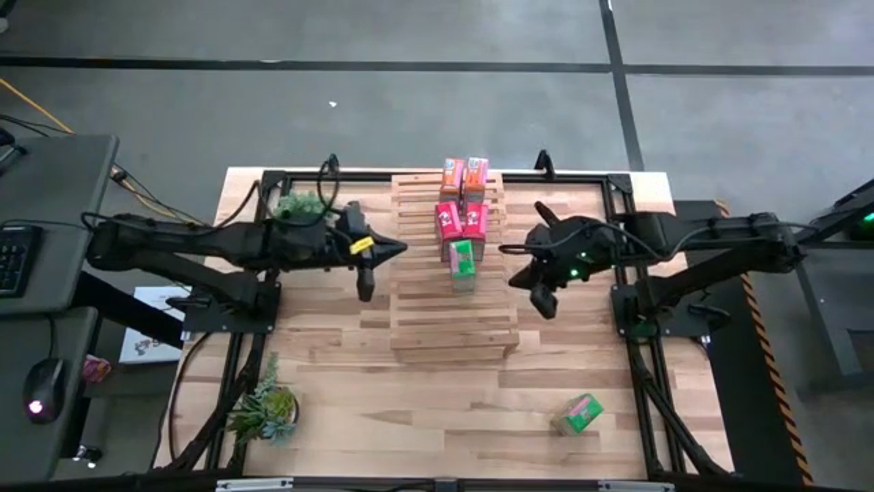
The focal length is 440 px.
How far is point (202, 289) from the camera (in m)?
0.863
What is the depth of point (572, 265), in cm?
70.0
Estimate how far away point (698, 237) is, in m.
0.639
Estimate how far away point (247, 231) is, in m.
0.689
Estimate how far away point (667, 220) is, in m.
0.643
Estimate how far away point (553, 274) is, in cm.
72.3
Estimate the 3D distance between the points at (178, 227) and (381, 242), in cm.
32.1
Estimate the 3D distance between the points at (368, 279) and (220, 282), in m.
0.375
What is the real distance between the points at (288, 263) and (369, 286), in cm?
13.8
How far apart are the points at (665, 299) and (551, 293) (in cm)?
33.2
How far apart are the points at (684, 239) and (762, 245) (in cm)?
12.6
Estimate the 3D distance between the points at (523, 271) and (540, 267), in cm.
3.1
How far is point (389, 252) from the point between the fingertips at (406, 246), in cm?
3.9
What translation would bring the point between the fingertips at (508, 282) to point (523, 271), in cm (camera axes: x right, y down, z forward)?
2.3, -2.2, -2.5
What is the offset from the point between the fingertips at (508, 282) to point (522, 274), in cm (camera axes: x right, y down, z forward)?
1.9, -1.7, -3.1
